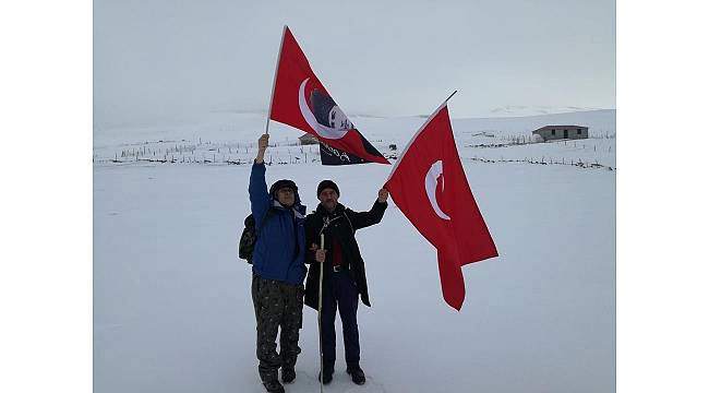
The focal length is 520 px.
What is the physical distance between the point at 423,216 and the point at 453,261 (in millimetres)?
332

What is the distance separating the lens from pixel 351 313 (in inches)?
127

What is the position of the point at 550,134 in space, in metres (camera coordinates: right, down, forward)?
(5.07, -1.60, 13.37)

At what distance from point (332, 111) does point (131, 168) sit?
9148 mm

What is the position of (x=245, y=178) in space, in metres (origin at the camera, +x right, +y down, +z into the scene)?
(-2.37, -0.39, 11.27)

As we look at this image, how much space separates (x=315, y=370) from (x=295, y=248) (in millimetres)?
965

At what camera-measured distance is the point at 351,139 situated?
11.1 ft

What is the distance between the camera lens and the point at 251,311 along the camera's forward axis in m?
4.51

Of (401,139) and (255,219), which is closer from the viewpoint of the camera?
(255,219)

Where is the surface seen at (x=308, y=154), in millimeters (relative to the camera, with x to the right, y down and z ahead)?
(-1146, -1038, 12766)

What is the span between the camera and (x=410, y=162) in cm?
327

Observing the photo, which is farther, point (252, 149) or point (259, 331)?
point (252, 149)

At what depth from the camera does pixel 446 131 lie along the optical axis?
3332 millimetres

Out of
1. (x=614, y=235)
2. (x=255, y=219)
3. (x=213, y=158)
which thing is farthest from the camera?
(x=213, y=158)

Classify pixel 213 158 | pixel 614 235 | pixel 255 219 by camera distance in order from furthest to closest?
pixel 213 158
pixel 614 235
pixel 255 219

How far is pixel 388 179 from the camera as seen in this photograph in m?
3.24

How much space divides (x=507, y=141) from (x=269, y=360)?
12.2 meters

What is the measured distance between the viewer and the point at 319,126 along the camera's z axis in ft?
11.0

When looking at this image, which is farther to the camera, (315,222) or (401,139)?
(401,139)

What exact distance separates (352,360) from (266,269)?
0.86 metres

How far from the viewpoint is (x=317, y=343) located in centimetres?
392

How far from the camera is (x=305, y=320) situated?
172 inches

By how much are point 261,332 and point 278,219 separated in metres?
0.68
